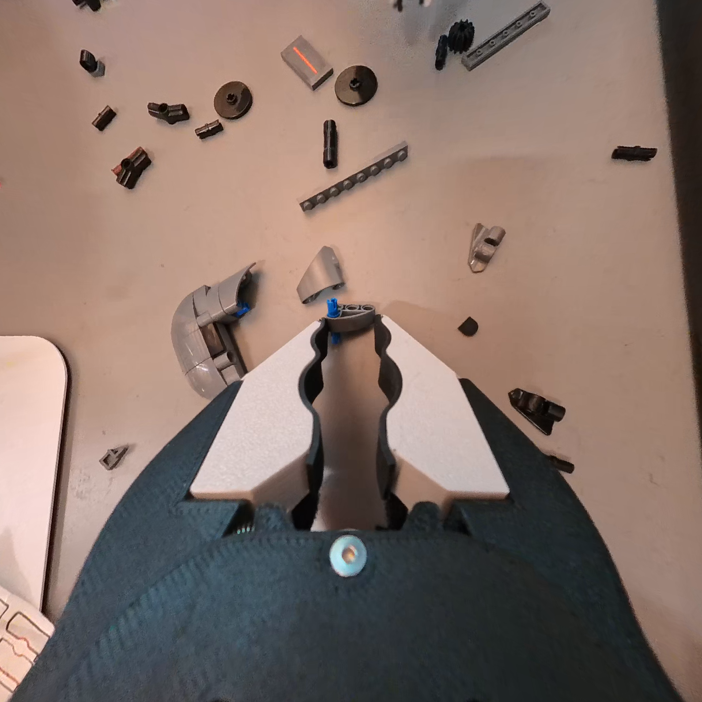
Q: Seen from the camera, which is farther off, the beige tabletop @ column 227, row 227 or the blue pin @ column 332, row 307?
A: beige tabletop
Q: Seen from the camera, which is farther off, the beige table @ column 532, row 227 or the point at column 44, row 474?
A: point at column 44, row 474
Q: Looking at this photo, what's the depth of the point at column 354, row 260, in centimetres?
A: 16.0
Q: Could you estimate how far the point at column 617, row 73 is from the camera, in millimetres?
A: 148
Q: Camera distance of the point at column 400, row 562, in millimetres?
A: 48
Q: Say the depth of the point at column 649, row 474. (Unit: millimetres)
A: 129
